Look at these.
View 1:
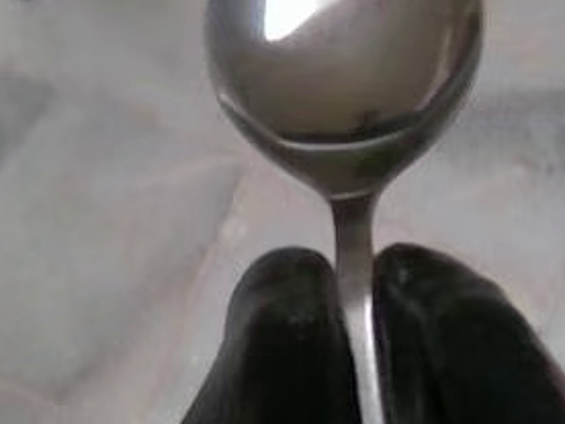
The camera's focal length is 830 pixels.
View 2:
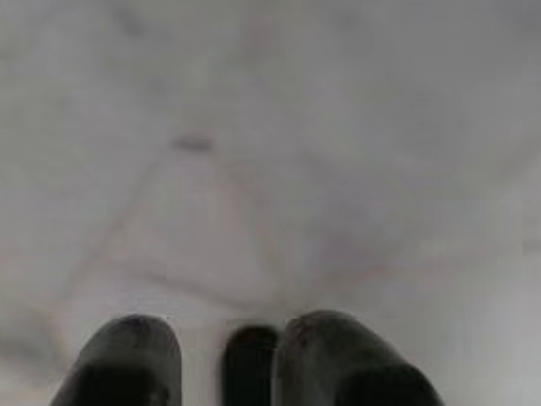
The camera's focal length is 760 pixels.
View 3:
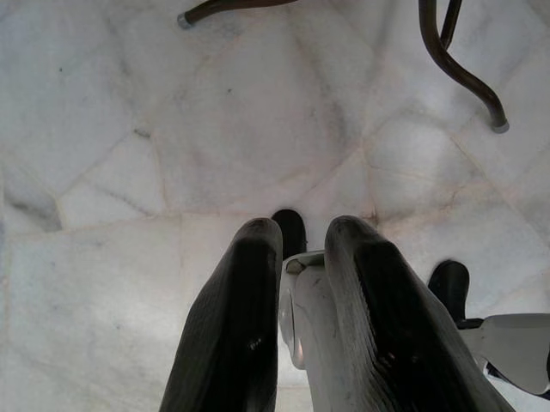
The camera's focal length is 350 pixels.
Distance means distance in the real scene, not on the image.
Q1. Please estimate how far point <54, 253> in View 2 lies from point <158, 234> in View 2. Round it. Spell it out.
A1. Four inches

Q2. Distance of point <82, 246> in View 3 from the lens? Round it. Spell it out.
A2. Twenty-five inches

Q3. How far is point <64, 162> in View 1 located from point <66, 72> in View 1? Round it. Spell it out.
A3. Three inches

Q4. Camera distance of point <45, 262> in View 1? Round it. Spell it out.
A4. Twenty-seven inches

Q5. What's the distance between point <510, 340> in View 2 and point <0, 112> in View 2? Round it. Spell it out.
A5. Twenty inches

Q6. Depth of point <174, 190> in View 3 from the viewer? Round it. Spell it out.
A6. Twenty-six inches

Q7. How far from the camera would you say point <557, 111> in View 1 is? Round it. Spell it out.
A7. Twenty-eight inches

